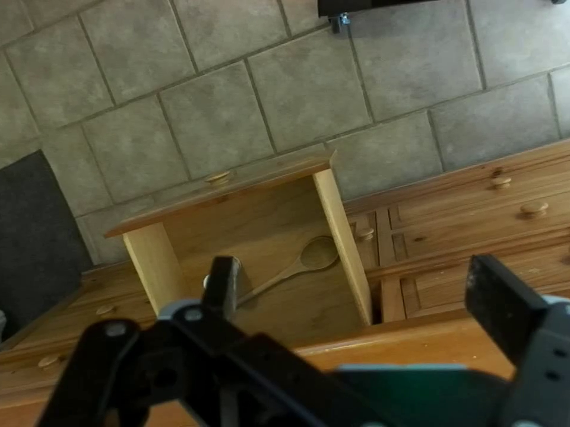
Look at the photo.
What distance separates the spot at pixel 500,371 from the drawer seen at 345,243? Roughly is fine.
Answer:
They're about 25 cm apart.
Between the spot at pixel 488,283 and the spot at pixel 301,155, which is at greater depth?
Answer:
My answer is the spot at pixel 301,155.
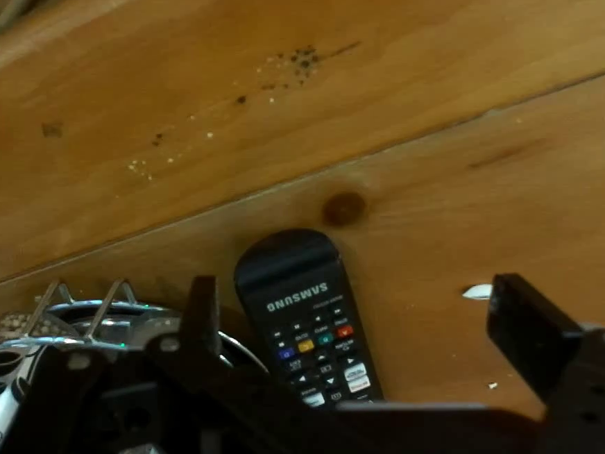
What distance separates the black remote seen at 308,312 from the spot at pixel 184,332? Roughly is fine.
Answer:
They're about 10 cm apart.
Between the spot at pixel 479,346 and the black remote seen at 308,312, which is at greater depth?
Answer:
My answer is the spot at pixel 479,346.
